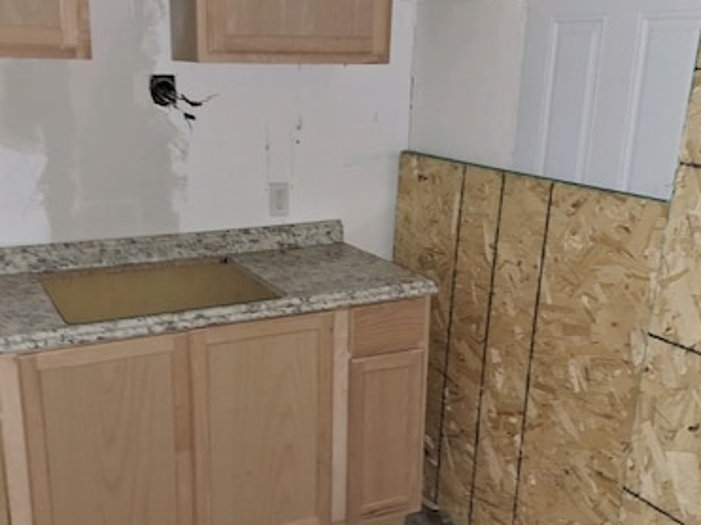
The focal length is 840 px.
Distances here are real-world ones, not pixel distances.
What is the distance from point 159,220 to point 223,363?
60 cm

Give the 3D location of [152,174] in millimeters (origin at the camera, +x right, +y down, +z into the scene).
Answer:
(-605, -267, 2520)

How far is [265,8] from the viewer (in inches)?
87.9

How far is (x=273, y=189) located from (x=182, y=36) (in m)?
0.60

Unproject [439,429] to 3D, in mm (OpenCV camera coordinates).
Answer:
(295, 560, 2804)

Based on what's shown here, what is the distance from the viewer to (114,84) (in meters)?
2.41

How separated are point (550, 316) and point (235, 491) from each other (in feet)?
3.28

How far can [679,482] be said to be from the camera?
6.39 ft

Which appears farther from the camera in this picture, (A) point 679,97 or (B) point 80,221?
(B) point 80,221

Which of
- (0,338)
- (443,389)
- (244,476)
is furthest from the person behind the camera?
(443,389)

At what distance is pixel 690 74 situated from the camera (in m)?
1.89

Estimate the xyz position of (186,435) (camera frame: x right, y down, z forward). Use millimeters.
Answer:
(-440, 463, 2193)

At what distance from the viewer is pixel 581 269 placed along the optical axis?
2183 millimetres

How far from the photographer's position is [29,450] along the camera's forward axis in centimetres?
199

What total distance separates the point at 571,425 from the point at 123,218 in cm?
142

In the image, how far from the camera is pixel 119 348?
6.68 ft

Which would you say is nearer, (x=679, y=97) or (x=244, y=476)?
(x=679, y=97)

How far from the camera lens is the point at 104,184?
245cm

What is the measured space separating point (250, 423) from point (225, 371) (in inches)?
7.4

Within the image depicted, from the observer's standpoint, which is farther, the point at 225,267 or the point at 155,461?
the point at 225,267

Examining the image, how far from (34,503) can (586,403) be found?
1434mm

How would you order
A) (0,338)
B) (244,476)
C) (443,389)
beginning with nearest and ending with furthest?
(0,338), (244,476), (443,389)

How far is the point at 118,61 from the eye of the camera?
2.40 metres
